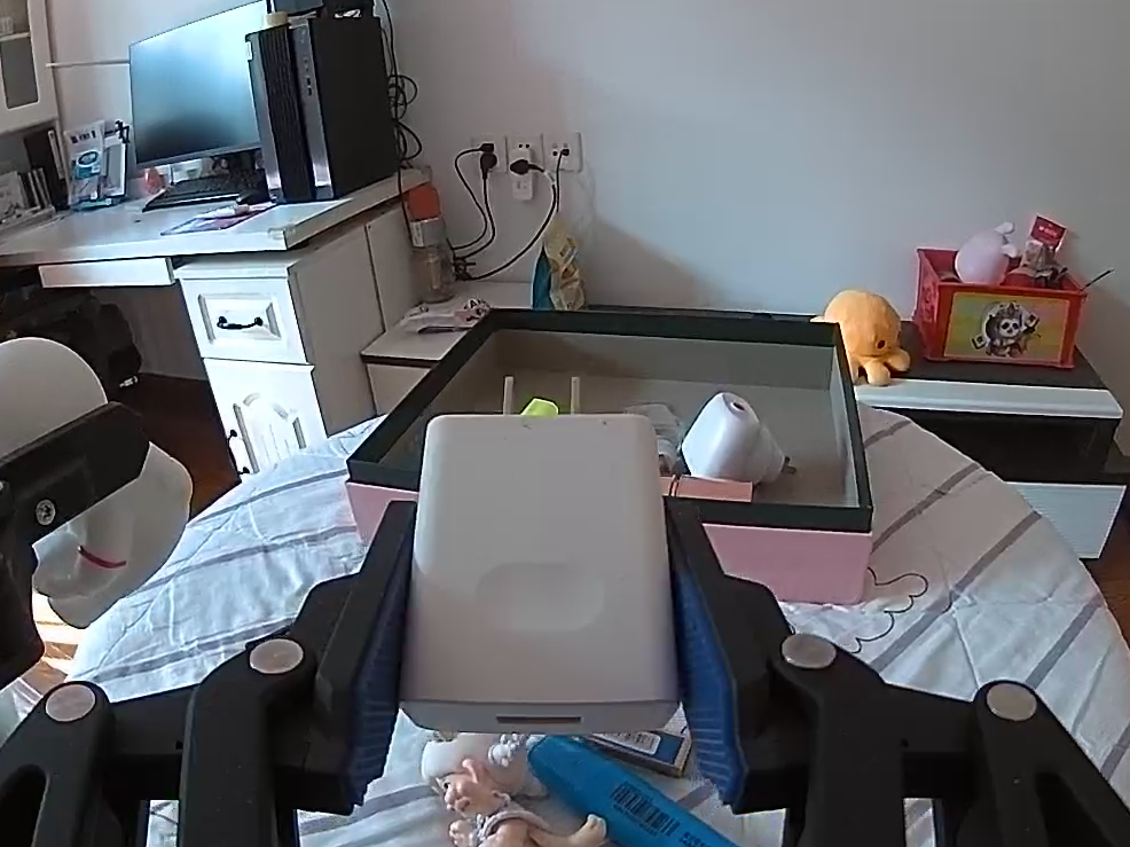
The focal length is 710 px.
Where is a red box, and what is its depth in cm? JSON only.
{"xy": [985, 324], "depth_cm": 113.3}
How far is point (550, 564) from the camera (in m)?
0.095
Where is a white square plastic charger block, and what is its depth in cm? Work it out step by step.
Location: (539, 589)
Edge pixels: (413, 574), (668, 574)
Apparent span = 668 - 413 = 255 px
True span ≈ 3.6 cm
Distance = focal length * true span / apparent span = 710 * 3.6 / 255 = 10.0 cm
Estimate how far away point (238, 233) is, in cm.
119.9
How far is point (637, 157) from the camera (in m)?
1.445
